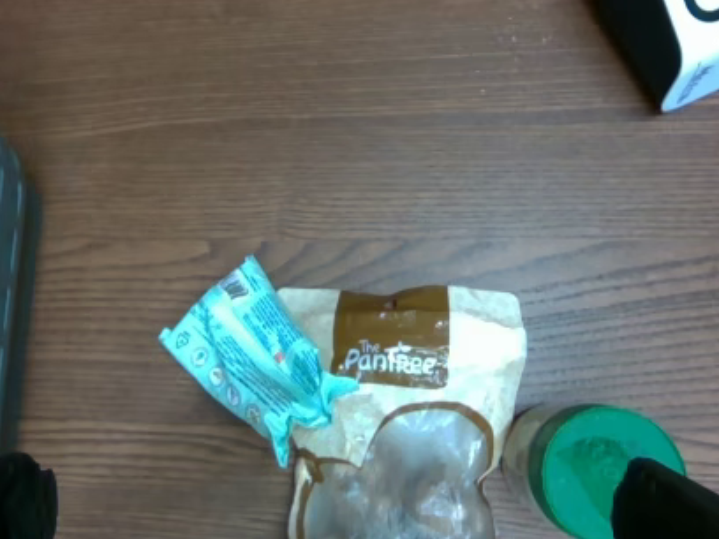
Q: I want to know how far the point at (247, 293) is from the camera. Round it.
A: 35 cm from the camera.
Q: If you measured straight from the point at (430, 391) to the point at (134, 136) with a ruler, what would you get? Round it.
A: Roughly 27 cm in a straight line.
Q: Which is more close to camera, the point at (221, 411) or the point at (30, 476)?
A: The nearer one is the point at (30, 476).
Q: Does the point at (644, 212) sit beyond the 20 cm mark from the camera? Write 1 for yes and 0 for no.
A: 1
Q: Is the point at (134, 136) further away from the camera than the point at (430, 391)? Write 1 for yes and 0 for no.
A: 1
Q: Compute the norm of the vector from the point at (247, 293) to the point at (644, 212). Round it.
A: Roughly 26 cm in a straight line.
